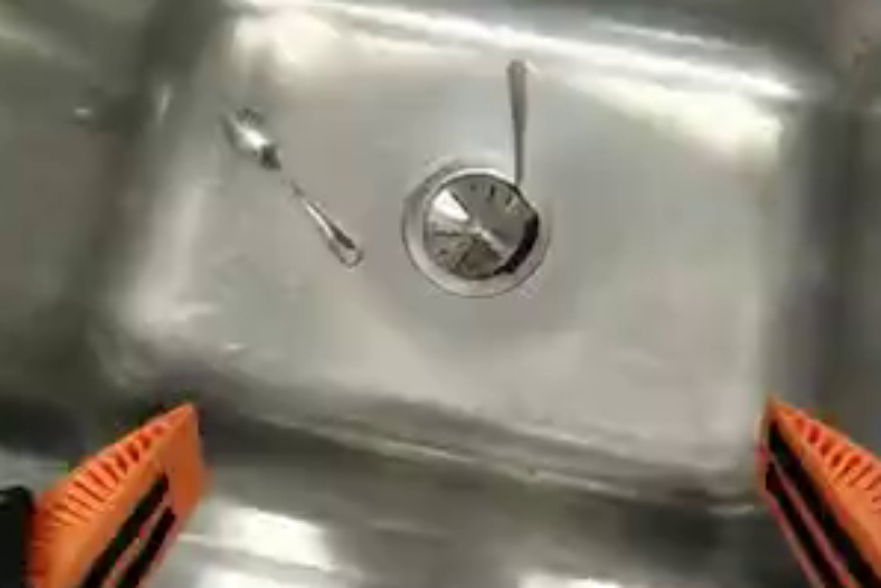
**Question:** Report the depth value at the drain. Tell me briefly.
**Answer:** Measured from the camera, the drain is 0.416 m away.

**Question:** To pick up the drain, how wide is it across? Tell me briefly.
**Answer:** The drain is roughly 0.081 m across.

